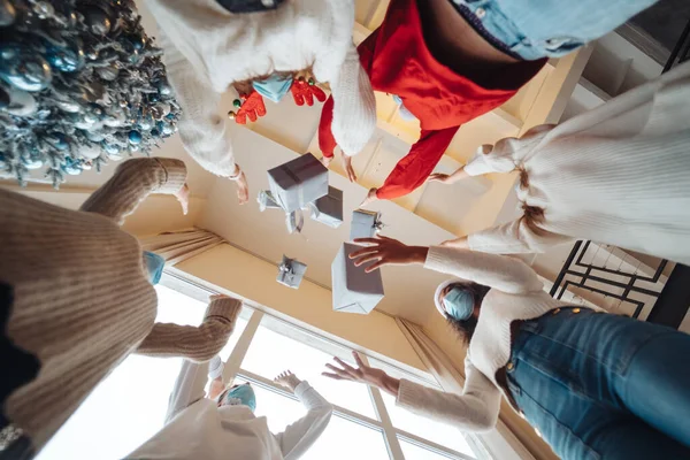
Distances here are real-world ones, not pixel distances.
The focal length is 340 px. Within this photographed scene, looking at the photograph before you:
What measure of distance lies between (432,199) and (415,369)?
1200 millimetres

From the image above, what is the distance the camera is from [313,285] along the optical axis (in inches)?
105

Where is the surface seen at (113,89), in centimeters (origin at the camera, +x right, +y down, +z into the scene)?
(-47, -28, 68)

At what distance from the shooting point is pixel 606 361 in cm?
80

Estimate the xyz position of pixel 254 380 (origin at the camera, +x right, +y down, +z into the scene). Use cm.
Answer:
(-45, 75, 169)

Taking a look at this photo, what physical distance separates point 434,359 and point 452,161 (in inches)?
53.3

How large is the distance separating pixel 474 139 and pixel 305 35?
2.00 m

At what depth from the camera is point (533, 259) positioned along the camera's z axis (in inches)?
82.0

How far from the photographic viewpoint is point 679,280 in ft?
4.26

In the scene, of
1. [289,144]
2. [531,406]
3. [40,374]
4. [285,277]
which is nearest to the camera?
[40,374]

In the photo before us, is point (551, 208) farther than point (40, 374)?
Yes

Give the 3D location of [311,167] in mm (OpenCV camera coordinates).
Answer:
(-140, -259, 1397)

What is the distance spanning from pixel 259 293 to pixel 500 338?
146cm

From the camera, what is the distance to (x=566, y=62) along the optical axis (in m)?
2.06

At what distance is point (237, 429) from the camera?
1.04 meters

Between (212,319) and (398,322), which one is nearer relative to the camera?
(212,319)

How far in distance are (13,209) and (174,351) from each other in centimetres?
48

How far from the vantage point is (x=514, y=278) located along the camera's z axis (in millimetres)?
1133

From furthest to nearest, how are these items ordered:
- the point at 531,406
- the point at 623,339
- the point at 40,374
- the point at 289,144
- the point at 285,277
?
the point at 289,144 → the point at 285,277 → the point at 531,406 → the point at 623,339 → the point at 40,374

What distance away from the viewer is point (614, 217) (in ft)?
2.77

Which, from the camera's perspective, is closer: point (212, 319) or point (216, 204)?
point (212, 319)

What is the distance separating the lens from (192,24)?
599 mm

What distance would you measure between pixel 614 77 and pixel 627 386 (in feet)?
7.56
